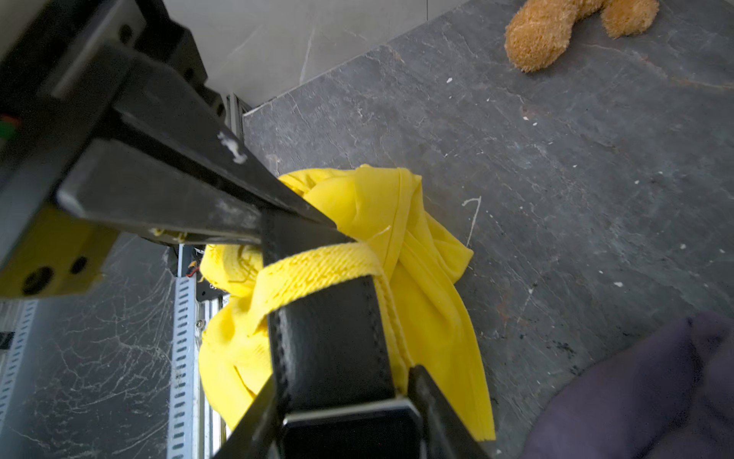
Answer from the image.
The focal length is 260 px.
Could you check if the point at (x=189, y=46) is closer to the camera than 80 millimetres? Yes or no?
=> no
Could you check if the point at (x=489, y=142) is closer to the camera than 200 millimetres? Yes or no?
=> no
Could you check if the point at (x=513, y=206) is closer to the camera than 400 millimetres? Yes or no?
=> yes
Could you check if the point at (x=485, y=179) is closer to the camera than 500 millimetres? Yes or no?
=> yes
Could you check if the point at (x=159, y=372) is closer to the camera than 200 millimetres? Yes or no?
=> no
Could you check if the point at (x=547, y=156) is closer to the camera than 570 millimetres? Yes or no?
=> yes
